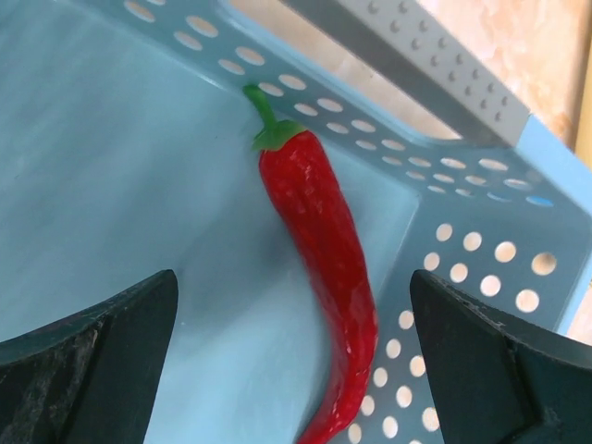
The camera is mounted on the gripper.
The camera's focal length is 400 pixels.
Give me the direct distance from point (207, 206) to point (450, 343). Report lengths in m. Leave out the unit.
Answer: 0.097
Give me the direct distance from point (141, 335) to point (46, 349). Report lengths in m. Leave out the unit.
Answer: 0.037
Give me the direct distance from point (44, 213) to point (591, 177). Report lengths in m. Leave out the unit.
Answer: 0.176
